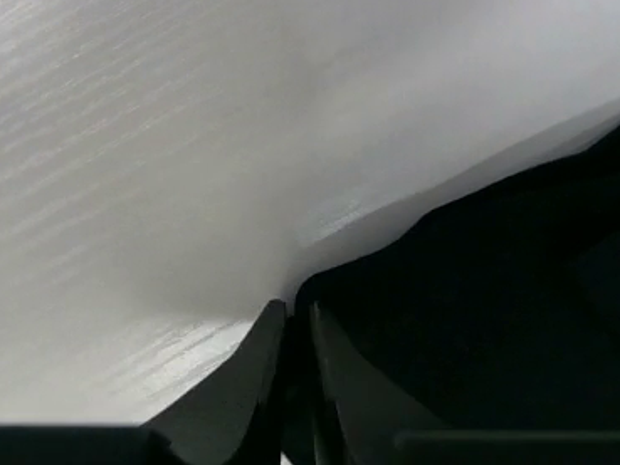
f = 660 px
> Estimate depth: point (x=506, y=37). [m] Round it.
0.14 m
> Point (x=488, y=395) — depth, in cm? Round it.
17 cm
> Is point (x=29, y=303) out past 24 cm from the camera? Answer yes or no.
no
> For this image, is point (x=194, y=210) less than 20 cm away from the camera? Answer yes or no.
yes
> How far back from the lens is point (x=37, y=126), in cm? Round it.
13 cm
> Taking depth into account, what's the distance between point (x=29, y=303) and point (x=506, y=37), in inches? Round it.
5 in
